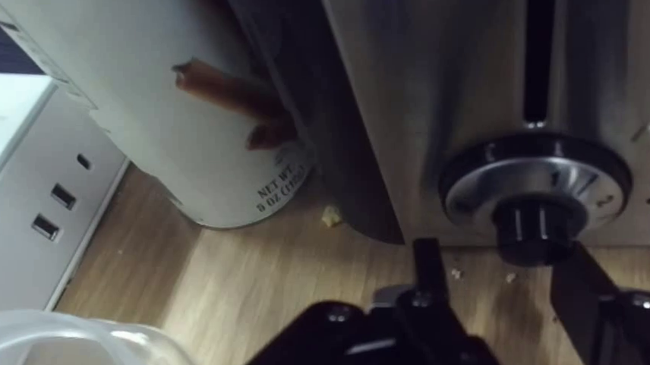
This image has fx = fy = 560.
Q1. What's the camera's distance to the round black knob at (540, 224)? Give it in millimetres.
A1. 142 mm.

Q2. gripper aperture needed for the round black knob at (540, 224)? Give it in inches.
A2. 0.9 in.

